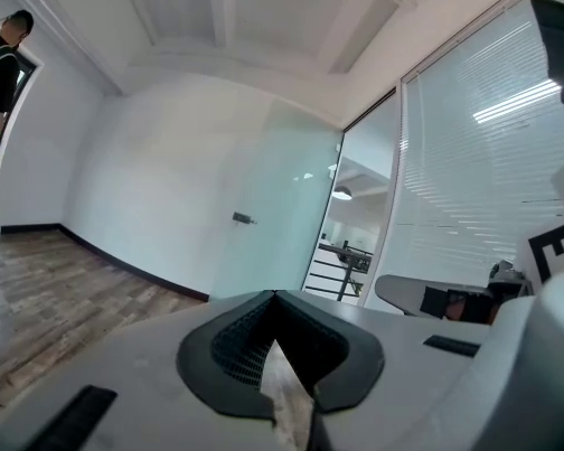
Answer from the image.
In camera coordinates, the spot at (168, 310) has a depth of 4.2 ft.
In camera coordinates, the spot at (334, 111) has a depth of 6.3 ft.
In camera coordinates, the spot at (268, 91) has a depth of 5.5 ft.
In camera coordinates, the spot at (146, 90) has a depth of 4.4 ft.
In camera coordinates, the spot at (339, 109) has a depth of 6.4 ft.
